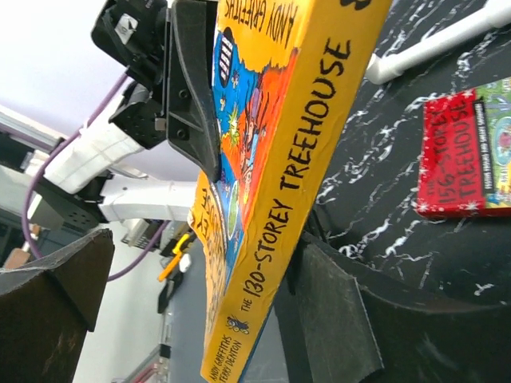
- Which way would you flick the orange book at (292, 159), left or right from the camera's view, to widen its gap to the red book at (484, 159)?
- left
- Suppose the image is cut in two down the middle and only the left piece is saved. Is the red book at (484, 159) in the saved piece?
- no
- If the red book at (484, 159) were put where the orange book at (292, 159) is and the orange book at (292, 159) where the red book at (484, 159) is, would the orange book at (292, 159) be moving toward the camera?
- no
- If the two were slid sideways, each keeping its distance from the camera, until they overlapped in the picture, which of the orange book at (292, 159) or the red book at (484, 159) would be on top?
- the orange book
